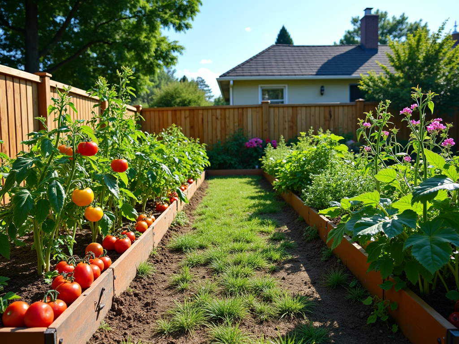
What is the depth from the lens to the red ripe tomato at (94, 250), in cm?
236.9
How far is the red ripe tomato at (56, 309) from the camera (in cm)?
161.3
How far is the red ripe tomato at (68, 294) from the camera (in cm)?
174.1
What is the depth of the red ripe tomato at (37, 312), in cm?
150.7
